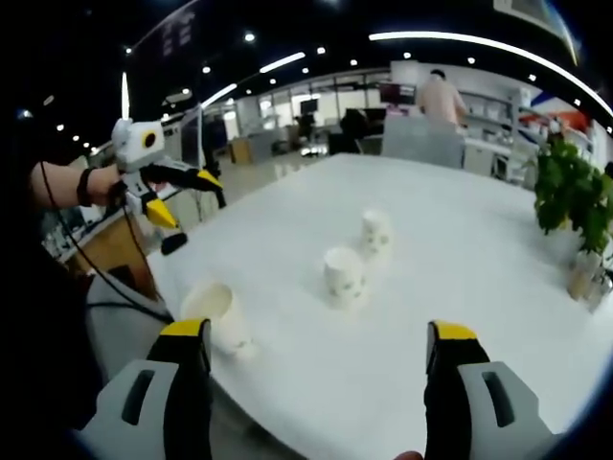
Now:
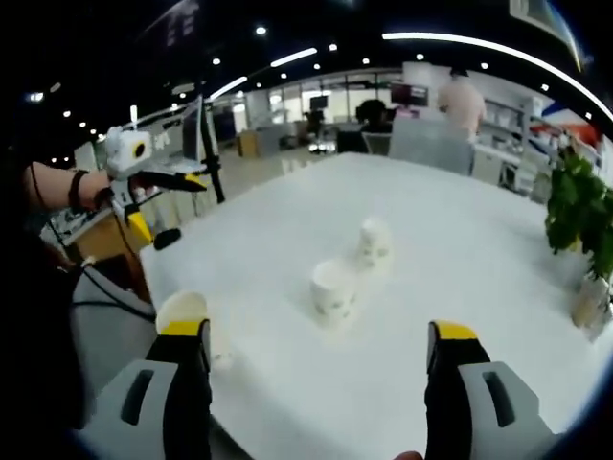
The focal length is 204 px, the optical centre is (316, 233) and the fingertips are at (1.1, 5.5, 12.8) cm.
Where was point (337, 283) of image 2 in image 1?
[347, 265]
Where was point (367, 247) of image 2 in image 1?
[370, 235]
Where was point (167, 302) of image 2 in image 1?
[191, 294]
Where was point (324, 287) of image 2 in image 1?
[337, 269]
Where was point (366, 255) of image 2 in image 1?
[370, 242]
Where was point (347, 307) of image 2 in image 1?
[358, 287]
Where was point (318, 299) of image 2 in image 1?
[331, 281]
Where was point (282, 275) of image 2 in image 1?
[292, 266]
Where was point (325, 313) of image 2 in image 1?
[337, 295]
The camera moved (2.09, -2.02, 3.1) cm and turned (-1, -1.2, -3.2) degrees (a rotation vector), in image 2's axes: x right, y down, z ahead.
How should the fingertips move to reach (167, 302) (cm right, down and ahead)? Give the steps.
Match in image 1: (191, 294)
Lens distortion: too large to triangulate
Estimated depth ~ 18.1 cm
Right of the camera ~ -17.6 cm
Down from the camera ~ 8.1 cm
Offset = (right, down, depth) - fingertips = (-17.6, 8.1, 18.1) - (1.1, 5.5, 12.8) = (-18.7, 2.6, 5.3) cm
Would closing now pinch that exact spot? no
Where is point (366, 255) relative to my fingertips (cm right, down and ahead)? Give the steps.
Match in image 1: (370, 242)
Lens distortion: small
With the camera's turn undone = (370, 242) rotated by (1, 1.2, 3.2) degrees = (374, 242)
Disparity in y = 242 - 255 = -13 px
Pixels from centre = 242 - 233 = 9 px
Depth = (focal length * move down - pixels from centre * move ahead) / disparity = (204 * (-2.02) - 9 * 3.1) / (-13) = (-412.08 - 27.9) / (-13) = -439.98 / (-13) = 33.8 cm
Right of the camera = (x - centre x) * depth / focal length = (366 - 316) * 33.8 / 204 = 8.3 cm
Down from the camera = (y - centre y) * depth / focal length = (255 - 233) * 33.8 / 204 = 3.6 cm
Offset = (right, down, depth) - fingertips = (8.3, 3.6, 33.8) - (1.1, 5.5, 12.8) = (7.2, -1.9, 21.0) cm
Would closing now pinch that exact spot? no
